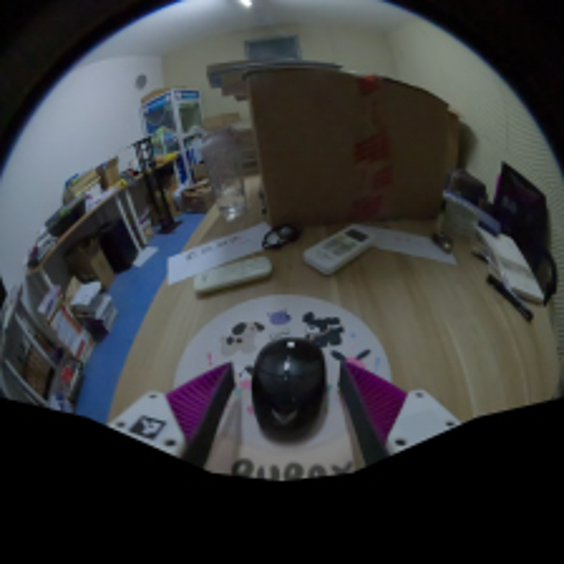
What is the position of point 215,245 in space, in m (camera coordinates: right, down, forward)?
(-0.134, -0.072, 0.422)

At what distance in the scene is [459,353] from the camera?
189 mm

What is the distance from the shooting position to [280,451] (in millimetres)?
149

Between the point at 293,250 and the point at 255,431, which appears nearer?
the point at 255,431

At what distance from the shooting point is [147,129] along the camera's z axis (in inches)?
86.40

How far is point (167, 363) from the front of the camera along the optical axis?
231 mm

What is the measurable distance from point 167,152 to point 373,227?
3174mm

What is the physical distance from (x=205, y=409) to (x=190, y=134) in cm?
348.5

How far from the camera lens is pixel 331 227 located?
16.60 inches

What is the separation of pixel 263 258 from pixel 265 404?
23.3 cm

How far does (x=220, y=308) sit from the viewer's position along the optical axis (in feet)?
0.968

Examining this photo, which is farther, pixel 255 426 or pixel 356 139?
pixel 356 139

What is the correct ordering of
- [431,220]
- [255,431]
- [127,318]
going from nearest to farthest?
[255,431] → [431,220] → [127,318]

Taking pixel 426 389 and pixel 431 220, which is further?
pixel 431 220

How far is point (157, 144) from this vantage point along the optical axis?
2250 mm

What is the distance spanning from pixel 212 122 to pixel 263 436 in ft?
11.576

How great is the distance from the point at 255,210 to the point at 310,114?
295mm

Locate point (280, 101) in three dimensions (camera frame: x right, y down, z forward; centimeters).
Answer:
(-0.3, -28.4, 26.0)

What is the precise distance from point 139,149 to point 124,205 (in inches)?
24.00

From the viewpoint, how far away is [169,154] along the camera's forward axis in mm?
2290

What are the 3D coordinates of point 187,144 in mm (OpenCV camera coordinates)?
(-1351, -1947, 2472)

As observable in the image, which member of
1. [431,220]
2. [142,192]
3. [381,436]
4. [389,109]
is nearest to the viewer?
[381,436]

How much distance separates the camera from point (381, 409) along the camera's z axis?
0.086 metres
